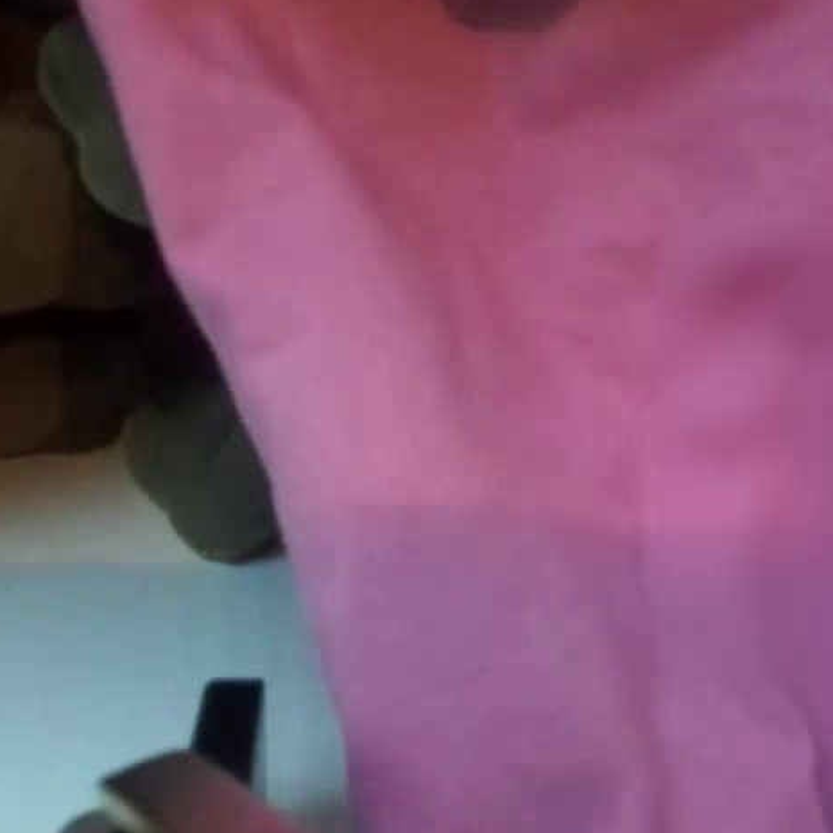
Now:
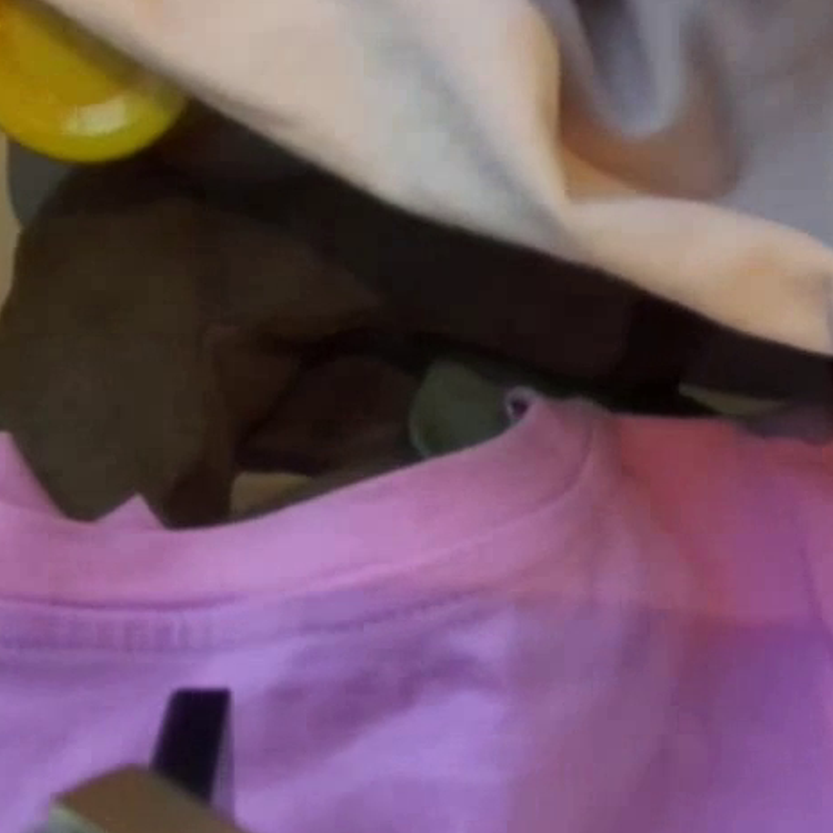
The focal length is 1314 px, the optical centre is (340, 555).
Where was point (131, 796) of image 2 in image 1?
on the gripper
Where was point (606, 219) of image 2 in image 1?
out of view
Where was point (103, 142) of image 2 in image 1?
out of view
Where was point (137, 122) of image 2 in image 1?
out of view
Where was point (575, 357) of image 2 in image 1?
hidden
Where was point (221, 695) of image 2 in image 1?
on the gripper
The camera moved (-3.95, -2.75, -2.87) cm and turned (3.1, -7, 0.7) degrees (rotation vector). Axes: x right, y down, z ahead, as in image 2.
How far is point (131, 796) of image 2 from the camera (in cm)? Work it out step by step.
Same point in image 1: it moves with the camera, so can't triangulate
Estimated depth ≈ 11.8 cm
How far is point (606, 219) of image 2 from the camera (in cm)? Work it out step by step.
Same point in image 1: out of view, so can't triangulate
Estimated depth ≈ 16.8 cm
